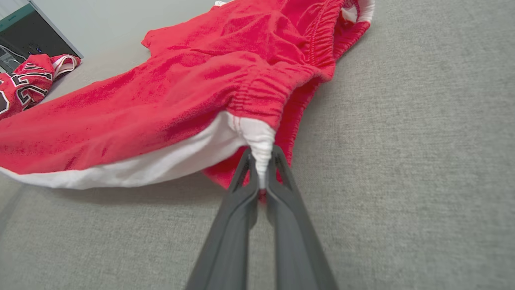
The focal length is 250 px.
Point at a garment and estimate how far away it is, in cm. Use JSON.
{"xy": [158, 123], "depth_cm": 12.1}
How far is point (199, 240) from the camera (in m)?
0.136
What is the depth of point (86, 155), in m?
0.151
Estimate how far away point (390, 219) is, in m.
0.109
